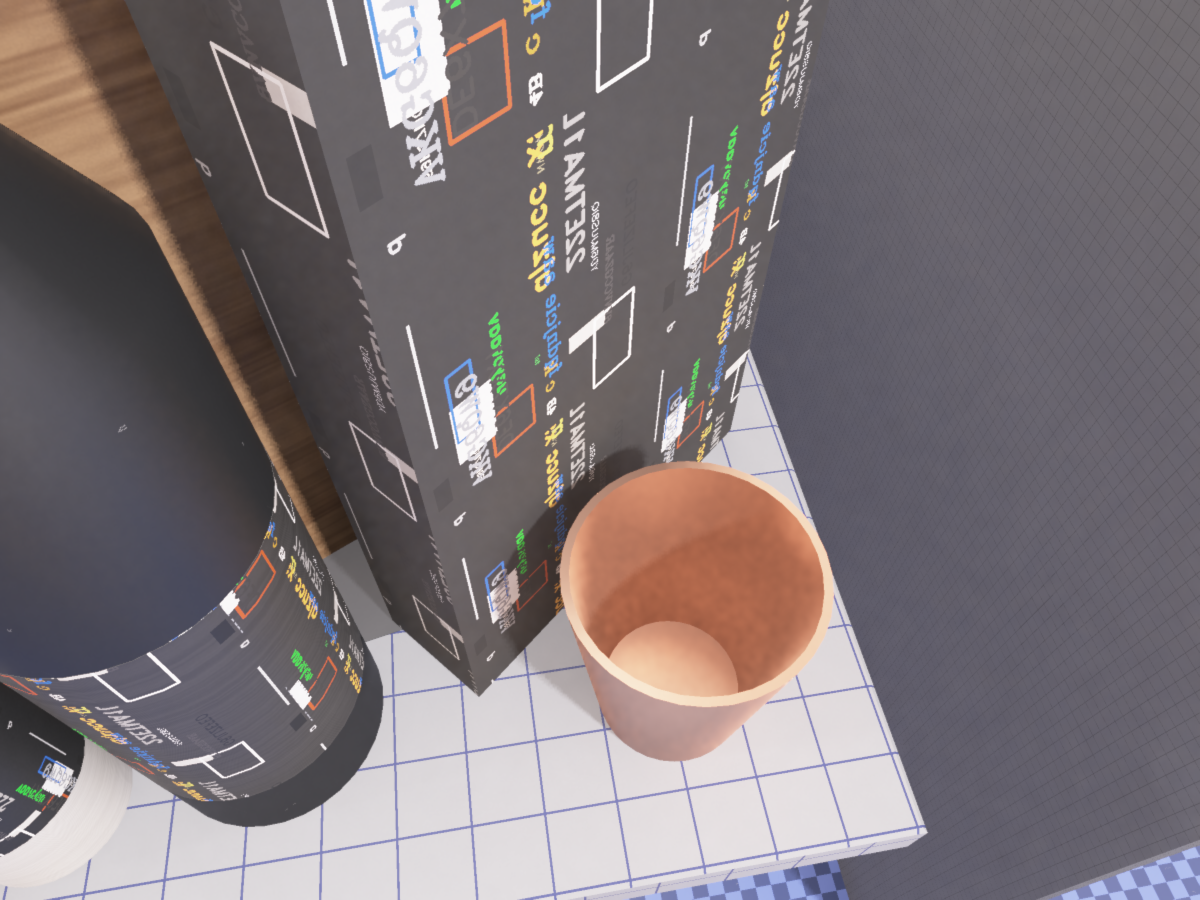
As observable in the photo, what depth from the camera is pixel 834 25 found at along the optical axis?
73.9 centimetres

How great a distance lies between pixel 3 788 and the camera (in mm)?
264

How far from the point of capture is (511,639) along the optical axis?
0.35 meters

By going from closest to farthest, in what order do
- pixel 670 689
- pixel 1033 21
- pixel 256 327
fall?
pixel 256 327
pixel 670 689
pixel 1033 21

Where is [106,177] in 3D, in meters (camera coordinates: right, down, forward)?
(-0.129, -0.071, 0.222)

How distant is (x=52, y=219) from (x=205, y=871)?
26.5 cm

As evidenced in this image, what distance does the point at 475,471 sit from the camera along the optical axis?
0.811 ft

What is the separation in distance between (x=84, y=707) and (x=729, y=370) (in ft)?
0.90

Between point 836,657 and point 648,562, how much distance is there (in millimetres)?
100

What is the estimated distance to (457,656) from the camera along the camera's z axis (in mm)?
333

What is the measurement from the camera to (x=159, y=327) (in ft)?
0.55

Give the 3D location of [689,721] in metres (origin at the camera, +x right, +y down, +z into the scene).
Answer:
(0.029, 0.087, 0.272)

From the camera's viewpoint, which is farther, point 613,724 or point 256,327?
point 613,724

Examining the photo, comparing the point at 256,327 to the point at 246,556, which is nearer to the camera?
the point at 246,556

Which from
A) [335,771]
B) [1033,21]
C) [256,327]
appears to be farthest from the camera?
[1033,21]

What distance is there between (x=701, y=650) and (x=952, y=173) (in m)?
0.41

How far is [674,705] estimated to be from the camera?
0.836 feet

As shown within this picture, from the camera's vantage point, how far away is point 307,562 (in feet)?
0.85

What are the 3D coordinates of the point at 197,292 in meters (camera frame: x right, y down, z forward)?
(-0.124, -0.049, 0.261)

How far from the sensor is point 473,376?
0.718 ft

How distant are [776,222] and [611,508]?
131mm

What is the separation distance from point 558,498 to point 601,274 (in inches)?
3.75
